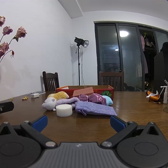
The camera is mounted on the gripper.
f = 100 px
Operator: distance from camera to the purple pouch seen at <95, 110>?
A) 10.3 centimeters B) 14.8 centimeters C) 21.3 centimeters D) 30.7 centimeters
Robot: D
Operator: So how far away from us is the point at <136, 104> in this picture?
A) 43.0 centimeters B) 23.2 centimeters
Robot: A
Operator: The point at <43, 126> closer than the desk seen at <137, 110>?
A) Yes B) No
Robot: A
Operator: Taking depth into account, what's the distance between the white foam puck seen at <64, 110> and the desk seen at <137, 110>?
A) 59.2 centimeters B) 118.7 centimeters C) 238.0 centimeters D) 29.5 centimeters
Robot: D
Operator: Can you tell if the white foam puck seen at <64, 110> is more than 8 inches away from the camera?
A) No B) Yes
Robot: B
